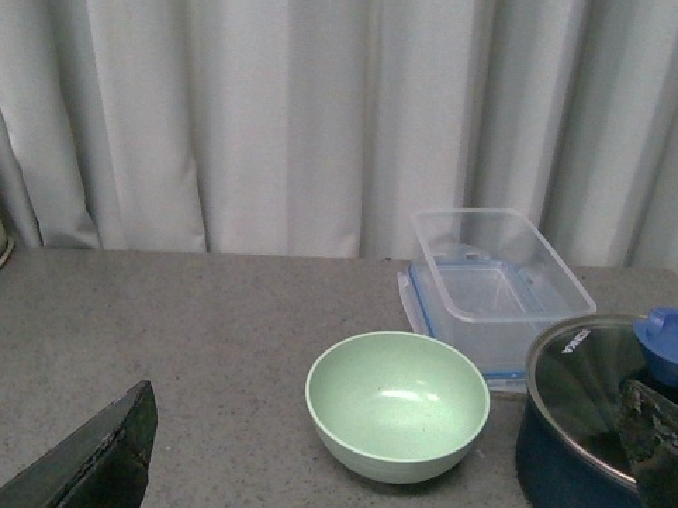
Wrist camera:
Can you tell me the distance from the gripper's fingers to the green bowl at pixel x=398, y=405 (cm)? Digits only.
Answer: 38.6
